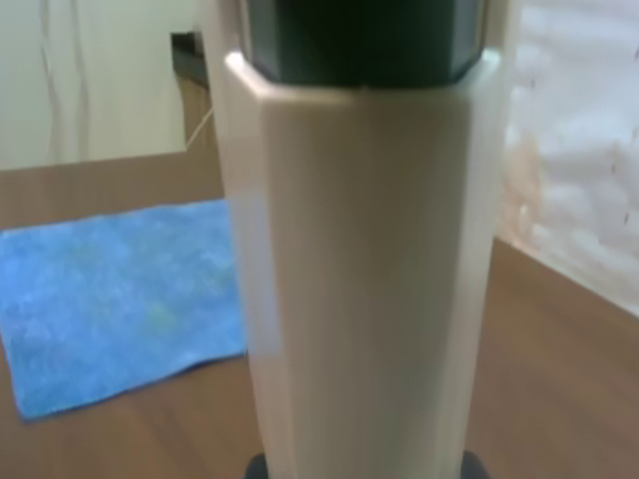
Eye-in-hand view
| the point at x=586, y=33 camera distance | 546 millimeters |
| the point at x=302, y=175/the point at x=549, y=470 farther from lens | the point at x=549, y=470 |
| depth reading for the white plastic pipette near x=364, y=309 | 56 millimeters |
